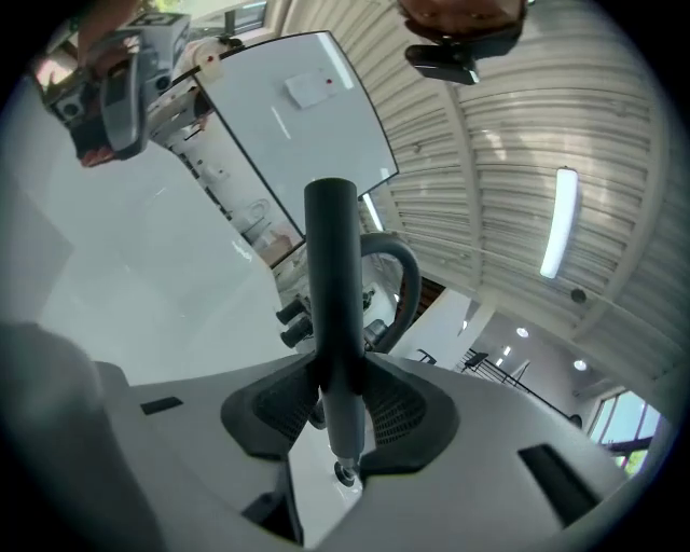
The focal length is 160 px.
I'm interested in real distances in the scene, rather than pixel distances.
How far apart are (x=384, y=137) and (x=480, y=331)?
2.934m

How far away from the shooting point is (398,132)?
192.0 cm

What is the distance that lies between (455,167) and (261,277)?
8.233 feet

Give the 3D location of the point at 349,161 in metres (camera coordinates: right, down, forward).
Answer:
(0.046, -0.726, 0.943)

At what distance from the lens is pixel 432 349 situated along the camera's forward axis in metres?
3.373

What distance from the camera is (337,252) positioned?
0.087 meters

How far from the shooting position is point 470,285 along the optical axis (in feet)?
8.416

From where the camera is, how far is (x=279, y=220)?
3.658m

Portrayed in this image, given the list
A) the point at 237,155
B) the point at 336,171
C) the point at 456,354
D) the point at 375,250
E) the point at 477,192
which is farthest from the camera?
the point at 237,155

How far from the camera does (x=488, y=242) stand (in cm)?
192.2

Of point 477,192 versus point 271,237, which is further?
point 271,237

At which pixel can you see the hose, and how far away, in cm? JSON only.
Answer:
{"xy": [408, 270], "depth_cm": 22.7}

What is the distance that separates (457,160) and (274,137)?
7.010 feet

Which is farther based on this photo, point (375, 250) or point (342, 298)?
point (375, 250)

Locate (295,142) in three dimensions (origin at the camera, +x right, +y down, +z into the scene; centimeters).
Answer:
(-26.2, -72.7, 75.4)

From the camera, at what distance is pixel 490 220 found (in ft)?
5.633

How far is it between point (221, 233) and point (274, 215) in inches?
131.90

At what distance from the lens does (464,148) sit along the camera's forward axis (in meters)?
1.264
